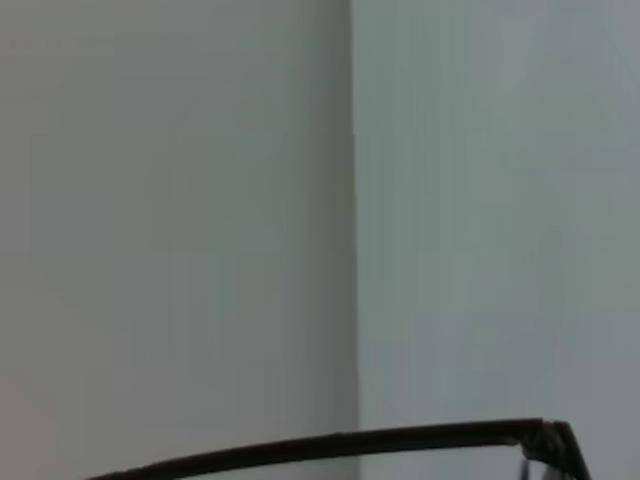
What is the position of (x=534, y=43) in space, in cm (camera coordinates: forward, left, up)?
(72.8, -14.1, 13.0)

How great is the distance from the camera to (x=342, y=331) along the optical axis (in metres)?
0.95

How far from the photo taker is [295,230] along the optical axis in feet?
3.03

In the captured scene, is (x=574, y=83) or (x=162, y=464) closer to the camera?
(x=574, y=83)

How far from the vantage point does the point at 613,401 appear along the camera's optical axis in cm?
68.5

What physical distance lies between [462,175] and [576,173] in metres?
0.12

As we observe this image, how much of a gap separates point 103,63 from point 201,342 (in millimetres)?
230

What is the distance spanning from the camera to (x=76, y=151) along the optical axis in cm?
82.8

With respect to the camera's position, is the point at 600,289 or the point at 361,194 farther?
the point at 361,194

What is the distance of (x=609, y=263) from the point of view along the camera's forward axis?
2.232 ft

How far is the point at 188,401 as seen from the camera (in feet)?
2.92

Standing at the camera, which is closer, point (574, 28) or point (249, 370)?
point (574, 28)

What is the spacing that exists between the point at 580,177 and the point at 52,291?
391 mm

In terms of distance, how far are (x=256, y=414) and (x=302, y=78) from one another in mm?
280

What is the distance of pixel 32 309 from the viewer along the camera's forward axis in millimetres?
822

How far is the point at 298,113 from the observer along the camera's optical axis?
3.012 ft

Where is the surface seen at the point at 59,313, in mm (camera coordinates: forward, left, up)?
(832, 192, -54)

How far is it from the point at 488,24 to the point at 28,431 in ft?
1.45

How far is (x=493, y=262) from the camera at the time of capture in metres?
0.78

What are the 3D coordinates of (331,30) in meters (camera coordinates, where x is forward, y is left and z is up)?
(0.926, -0.010, 0.175)

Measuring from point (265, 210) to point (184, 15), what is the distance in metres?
0.17
